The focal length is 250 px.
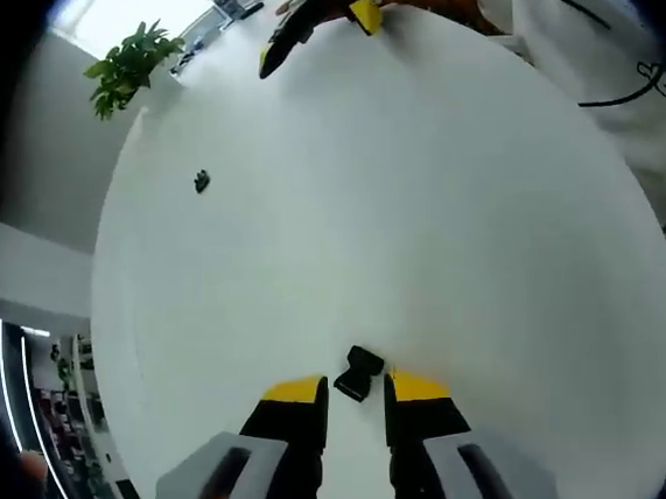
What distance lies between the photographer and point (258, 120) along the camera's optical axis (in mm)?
232

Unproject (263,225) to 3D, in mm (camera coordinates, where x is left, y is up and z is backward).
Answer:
(54, 19, -184)

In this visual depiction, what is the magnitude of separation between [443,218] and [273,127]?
17.9cm

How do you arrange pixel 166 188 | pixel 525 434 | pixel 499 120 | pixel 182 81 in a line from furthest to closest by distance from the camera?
pixel 182 81 > pixel 166 188 > pixel 499 120 > pixel 525 434

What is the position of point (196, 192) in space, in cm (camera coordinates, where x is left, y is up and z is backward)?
(15.8, 6.6, -24.9)

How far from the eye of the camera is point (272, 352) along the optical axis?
15.4 centimetres

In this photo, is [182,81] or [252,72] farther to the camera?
[182,81]

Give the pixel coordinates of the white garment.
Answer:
(600, 50)

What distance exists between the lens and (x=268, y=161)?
0.663 ft

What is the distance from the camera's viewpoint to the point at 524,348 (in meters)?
0.091

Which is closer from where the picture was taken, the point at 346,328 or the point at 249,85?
the point at 346,328

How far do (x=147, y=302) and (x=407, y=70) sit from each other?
394 millimetres

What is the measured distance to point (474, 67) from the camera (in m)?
0.139

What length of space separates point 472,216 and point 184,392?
292 millimetres

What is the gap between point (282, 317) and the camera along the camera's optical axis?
0.157 m

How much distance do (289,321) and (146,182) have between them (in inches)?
17.58

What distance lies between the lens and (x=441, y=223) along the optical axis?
0.128 meters

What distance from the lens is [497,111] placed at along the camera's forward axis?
0.125m
